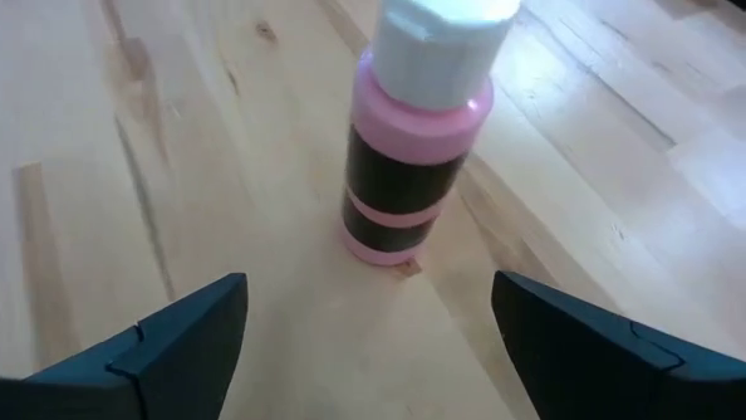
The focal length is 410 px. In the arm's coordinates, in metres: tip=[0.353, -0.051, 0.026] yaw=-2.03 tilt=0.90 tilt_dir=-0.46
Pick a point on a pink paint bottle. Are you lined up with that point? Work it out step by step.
Pink paint bottle: at (420, 151)
Going straight down, the gripper lands at: (372, 333)
Gap right in the picture ≈ 0.007 m
Gap up in the picture ≈ 0.021 m
Picture right, in the arm's axes = (cos(yaw), sin(yaw)) = (cos(-2.03), sin(-2.03)) = (-0.443, -0.896)
Picture up, in the arm's axes = (-sin(yaw), cos(yaw)) = (0.896, -0.443)
Move = gap right × picture right + gap up × picture up = 0.007 × (-0.443, -0.896) + 0.021 × (0.896, -0.443) = (0.016, -0.016) m
Goal = tip + move = (0.353, -0.051) + (0.016, -0.016) = (0.369, -0.067) m
Length of the move = √(0.016² + (-0.016)²) = 0.023 m
Lined up (within 0.02 m)? 0.023 ≥ 0.02, so no
